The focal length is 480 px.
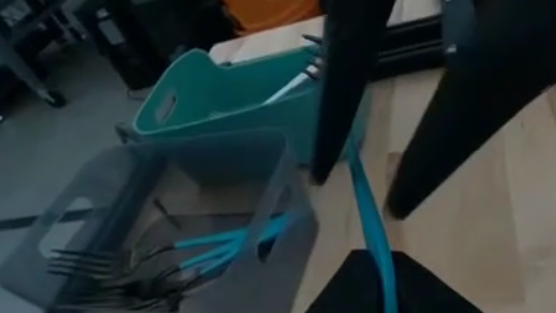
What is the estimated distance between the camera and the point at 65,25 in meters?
4.139

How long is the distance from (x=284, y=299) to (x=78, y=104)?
3186mm

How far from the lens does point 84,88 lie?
3.376m

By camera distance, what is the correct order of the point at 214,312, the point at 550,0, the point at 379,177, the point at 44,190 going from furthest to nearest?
1. the point at 44,190
2. the point at 379,177
3. the point at 214,312
4. the point at 550,0

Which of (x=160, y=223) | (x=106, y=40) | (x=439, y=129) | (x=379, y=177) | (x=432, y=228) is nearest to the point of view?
(x=439, y=129)

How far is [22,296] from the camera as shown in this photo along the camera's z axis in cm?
33.9

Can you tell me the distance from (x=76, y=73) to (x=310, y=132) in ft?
11.858

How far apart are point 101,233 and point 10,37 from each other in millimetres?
3405

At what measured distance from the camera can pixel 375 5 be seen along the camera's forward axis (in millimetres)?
105

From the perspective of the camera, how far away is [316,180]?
0.125 meters

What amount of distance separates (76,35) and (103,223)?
422.9 cm

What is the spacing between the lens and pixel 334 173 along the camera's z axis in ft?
1.324

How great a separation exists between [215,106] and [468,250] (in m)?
0.333

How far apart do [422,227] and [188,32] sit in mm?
2502

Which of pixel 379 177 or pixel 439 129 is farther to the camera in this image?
pixel 379 177

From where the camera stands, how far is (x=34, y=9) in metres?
3.591

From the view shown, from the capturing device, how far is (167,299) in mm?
368

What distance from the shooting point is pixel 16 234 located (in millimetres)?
2275

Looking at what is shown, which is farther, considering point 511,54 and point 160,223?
point 160,223

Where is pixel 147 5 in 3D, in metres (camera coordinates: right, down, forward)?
(-0.661, -0.774, 2.620)

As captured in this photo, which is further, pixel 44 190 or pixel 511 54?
pixel 44 190

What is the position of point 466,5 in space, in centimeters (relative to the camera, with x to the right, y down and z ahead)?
(19.0, -15.3, 47.0)

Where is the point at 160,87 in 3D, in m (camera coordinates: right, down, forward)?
(-0.112, -0.067, 0.488)
